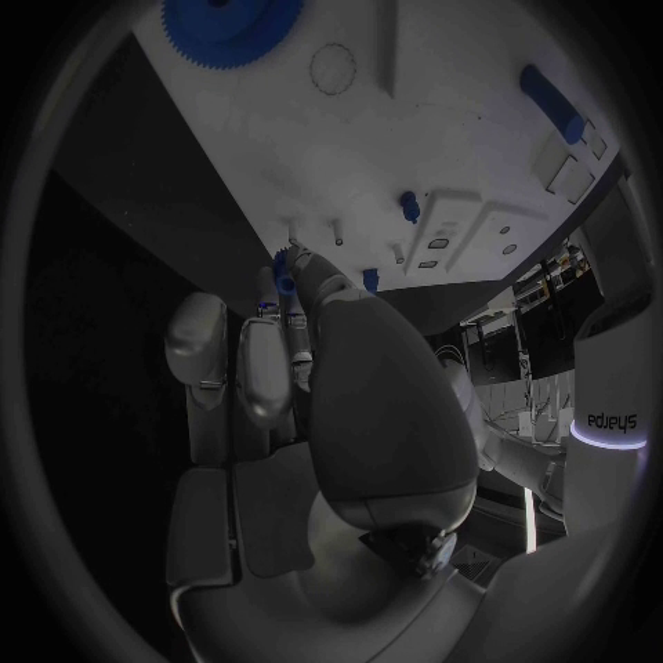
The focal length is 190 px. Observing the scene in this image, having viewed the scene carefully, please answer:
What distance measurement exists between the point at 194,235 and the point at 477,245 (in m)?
0.311

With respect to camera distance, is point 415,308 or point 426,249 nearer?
point 426,249

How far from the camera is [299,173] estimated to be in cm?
11.2

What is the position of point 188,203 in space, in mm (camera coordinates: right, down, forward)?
(-114, -84, 114)

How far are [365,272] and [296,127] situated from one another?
170mm

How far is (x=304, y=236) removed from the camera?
0.172 metres

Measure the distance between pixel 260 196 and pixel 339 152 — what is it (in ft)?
0.213

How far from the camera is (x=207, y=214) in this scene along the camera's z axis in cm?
12.9

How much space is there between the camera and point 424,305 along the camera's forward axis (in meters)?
0.374

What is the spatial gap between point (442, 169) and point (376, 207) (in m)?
0.062

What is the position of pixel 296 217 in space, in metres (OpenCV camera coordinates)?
(-0.027, -0.079, 0.149)

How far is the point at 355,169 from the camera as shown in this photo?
11.1cm

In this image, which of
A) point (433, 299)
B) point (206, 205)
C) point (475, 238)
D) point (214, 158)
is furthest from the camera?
point (433, 299)

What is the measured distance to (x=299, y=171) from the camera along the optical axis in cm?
11.1

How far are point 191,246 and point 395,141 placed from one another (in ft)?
0.658

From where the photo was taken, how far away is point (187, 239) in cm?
14.7

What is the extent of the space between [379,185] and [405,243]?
0.081m

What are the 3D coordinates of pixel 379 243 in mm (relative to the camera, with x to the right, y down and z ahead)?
(57, -76, 189)

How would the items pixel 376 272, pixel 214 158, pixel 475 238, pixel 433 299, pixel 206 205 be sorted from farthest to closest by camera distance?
1. pixel 433 299
2. pixel 376 272
3. pixel 475 238
4. pixel 206 205
5. pixel 214 158

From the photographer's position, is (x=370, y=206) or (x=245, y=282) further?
(x=245, y=282)

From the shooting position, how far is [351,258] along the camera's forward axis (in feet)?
0.695

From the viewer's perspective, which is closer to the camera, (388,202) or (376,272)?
(388,202)

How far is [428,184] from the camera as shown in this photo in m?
0.119
